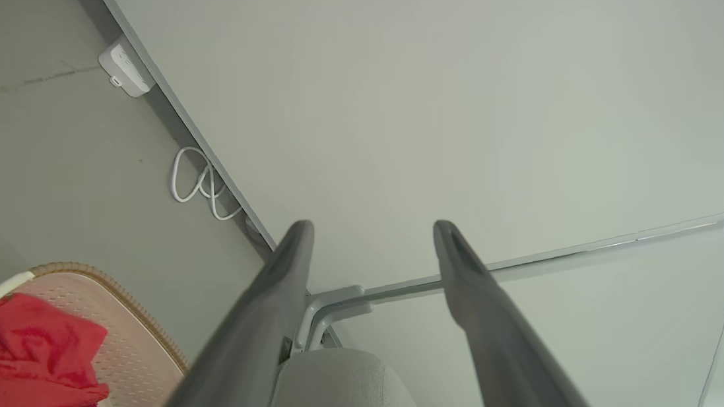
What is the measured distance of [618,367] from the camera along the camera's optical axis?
1003 mm

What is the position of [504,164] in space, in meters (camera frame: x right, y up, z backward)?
(0.317, 0.087, -0.699)

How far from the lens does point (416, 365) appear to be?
1.16 meters

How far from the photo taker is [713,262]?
732 mm

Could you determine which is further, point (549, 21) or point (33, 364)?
point (549, 21)

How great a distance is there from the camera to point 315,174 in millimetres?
763

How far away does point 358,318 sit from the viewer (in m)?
1.04

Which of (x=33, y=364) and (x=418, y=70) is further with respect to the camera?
(x=418, y=70)

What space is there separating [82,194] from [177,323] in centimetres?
28.6

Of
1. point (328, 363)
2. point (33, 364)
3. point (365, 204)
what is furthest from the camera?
point (365, 204)

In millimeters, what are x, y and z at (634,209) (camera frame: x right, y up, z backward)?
(652, -14, -716)

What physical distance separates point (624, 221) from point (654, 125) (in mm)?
251

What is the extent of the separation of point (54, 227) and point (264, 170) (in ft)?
1.25

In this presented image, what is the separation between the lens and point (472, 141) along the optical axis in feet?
2.23

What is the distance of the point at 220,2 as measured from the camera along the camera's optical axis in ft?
1.93

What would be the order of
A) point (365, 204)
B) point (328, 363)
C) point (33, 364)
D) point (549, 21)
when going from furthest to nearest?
point (365, 204) > point (328, 363) > point (549, 21) > point (33, 364)

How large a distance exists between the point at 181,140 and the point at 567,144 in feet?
2.86

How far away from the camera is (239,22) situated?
0.60 meters

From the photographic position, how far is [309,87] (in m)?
0.65

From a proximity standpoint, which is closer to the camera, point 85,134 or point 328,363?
point 85,134

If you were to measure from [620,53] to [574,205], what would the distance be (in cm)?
33.5

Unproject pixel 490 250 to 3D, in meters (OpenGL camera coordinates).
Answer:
(0.341, -0.124, -0.833)

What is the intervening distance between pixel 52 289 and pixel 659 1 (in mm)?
996
